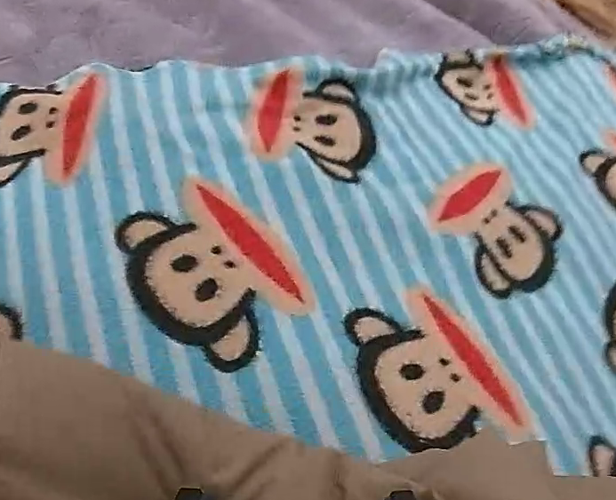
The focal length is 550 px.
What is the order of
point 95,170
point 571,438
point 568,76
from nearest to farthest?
point 571,438, point 95,170, point 568,76

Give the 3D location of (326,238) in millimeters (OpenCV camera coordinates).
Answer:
(8, -5, 249)

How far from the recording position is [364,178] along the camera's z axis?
277mm

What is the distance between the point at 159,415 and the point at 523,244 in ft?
0.71

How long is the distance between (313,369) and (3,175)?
0.17 m

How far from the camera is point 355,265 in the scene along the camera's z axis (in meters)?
0.24

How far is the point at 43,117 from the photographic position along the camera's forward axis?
25.6 centimetres

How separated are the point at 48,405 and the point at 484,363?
0.18 m

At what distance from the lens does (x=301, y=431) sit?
19.2cm

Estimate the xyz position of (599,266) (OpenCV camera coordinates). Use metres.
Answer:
(0.162, 0.003, 0.276)

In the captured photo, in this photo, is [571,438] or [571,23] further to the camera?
[571,23]

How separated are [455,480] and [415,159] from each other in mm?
203

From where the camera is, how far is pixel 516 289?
0.844ft

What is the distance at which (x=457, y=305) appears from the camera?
243 mm

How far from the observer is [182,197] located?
24.5cm

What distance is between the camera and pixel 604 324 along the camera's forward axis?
0.834 feet

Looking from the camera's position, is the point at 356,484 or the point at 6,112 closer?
the point at 356,484

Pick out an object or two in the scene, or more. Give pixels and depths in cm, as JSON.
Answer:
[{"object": "blue striped monkey-print blanket", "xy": [468, 292], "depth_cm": 24.9}]
